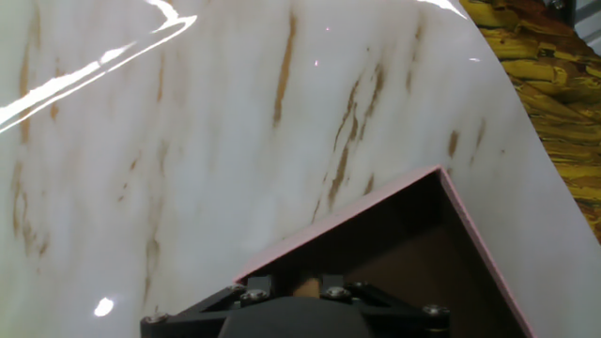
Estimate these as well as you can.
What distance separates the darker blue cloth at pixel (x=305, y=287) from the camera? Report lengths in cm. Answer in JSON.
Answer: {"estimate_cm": null}
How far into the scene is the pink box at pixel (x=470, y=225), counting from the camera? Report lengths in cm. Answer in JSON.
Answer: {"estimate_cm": 25.2}
